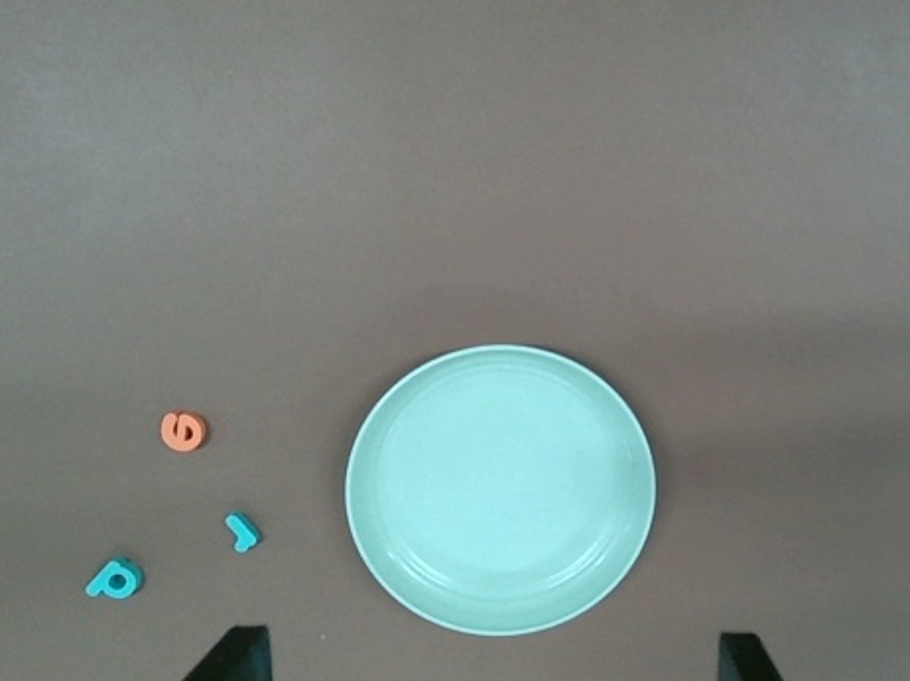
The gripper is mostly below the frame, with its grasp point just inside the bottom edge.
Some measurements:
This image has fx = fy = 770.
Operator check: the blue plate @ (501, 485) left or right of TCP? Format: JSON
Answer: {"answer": "left"}
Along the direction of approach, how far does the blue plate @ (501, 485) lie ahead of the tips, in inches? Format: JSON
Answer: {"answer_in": 13.4}
